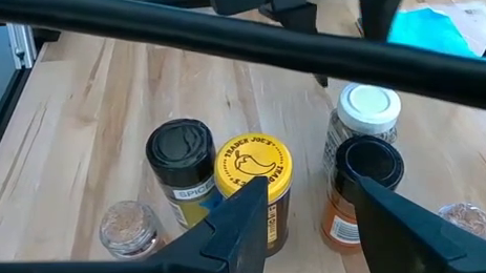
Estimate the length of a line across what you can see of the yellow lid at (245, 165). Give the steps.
Actual size ≈ 4.6 cm
Endpoints: (217, 161), (290, 172)
Apparent size = √((290 − 217)² + (172 − 161)²) = 74 px
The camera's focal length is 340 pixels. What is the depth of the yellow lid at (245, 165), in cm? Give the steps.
Depth = focal length × actual size ÷ apparent size = 340 × 4.6 ÷ 74 = 21.1 cm
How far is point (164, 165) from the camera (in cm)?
21.4
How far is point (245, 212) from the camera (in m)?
0.08
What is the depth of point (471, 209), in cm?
24.7
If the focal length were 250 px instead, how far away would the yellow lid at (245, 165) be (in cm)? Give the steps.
Depth = focal length × actual size ÷ apparent size = 250 × 4.6 ÷ 74 = 15.5 cm
